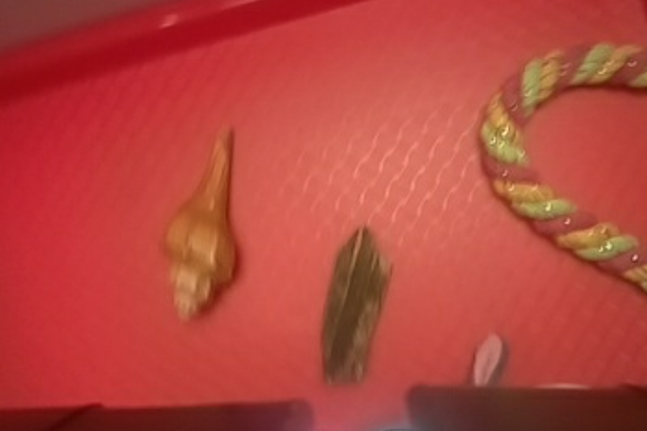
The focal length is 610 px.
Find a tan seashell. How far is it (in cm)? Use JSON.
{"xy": [198, 239], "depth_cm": 25.3}
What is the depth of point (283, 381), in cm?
27.3
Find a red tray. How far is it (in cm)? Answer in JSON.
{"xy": [13, 187], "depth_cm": 28.8}
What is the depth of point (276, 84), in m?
0.278
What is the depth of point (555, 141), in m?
0.267
